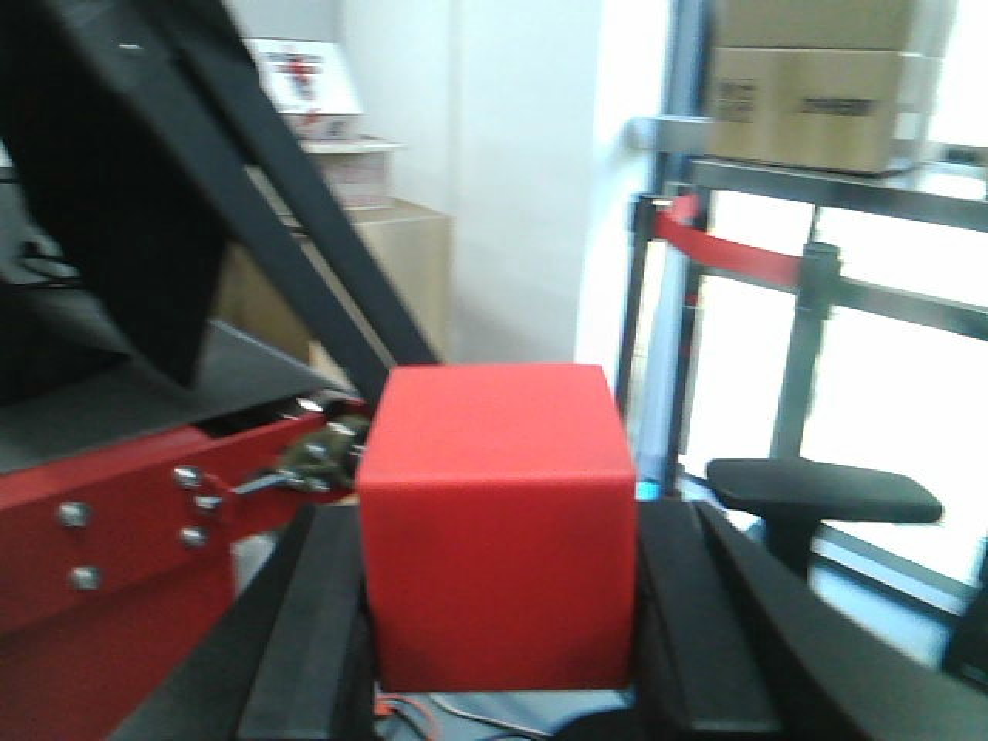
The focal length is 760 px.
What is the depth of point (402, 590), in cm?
9.2
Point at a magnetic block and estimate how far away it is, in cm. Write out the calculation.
Pixel: (497, 527)
Edge pixels: (493, 365), (499, 691)
Size in the image = √((499 − 493)² + (691 − 365)²) = 326 px
True size ≈ 4.3 cm
Depth = focal length × true size ÷ size in the image = 760 × 4.3 ÷ 326 = 10.0 cm
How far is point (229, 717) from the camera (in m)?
0.071
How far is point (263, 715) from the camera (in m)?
0.072
